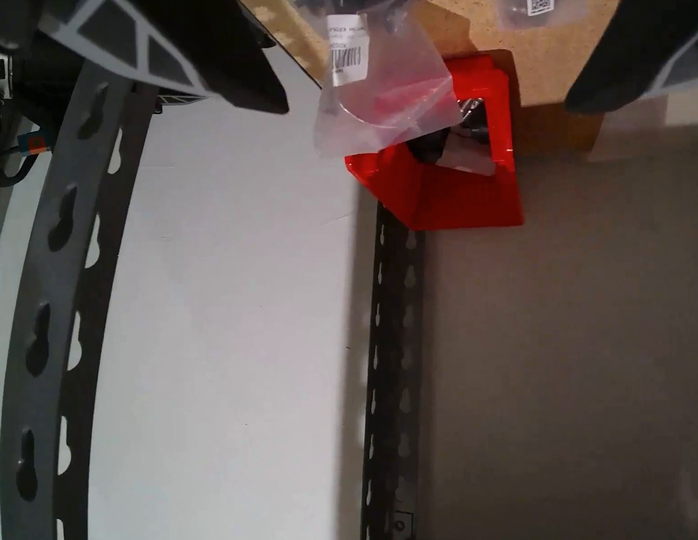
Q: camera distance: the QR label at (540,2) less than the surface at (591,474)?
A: Yes
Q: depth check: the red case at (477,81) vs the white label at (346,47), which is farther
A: The red case
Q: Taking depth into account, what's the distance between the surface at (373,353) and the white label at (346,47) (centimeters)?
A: 27.4 cm
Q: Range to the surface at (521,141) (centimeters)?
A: 36.1 cm
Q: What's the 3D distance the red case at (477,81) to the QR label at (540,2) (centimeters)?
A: 5.5 cm
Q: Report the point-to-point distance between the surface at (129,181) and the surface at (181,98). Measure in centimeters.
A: 22.7 cm
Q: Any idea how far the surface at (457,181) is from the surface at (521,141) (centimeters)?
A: 6.8 cm
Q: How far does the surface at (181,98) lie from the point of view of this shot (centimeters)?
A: 37.7 cm
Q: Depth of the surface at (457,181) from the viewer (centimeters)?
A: 38.6 cm
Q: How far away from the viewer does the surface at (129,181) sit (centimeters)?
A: 18.6 cm
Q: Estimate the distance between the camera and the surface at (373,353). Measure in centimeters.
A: 39.8 cm
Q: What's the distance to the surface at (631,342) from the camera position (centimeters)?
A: 33.7 cm
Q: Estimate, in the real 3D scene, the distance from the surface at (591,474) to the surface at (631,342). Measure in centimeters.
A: 11.4 cm
